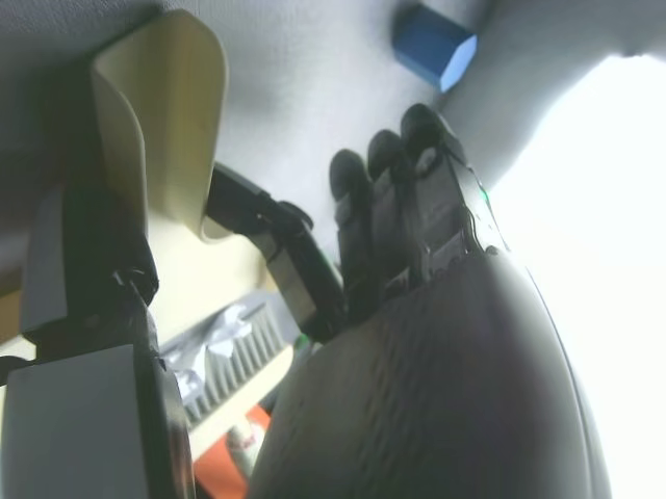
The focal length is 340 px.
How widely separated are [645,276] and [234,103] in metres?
0.39

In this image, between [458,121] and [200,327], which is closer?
[200,327]

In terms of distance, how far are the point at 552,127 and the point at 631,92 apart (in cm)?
5.6

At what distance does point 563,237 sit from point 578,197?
51 millimetres

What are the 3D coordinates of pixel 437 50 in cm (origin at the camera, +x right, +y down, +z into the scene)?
(4.3, -11.4, 18.0)

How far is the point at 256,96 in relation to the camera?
14.4 centimetres

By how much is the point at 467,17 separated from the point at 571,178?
160 mm

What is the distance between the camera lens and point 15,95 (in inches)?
3.29

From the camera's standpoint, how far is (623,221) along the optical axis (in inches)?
11.95

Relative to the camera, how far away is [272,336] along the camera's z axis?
327mm

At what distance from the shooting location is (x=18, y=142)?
0.298 ft

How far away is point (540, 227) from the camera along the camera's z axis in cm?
35.1

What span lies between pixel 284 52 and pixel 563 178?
10.62 inches

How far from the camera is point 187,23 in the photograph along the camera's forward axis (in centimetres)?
8.8

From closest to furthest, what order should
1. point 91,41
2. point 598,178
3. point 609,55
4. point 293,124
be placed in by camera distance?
point 91,41
point 293,124
point 609,55
point 598,178

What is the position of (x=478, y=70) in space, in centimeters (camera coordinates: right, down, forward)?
(10.5, -16.9, 29.6)

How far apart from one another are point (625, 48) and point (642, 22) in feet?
0.05

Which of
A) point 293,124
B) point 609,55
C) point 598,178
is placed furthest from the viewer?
point 598,178

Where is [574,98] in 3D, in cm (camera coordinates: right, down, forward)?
(16.4, -12.6, 25.5)

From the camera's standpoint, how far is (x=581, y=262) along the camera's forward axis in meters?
0.35

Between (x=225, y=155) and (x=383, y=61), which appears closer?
(x=225, y=155)

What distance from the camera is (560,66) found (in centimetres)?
24.9

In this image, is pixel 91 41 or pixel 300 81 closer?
pixel 91 41
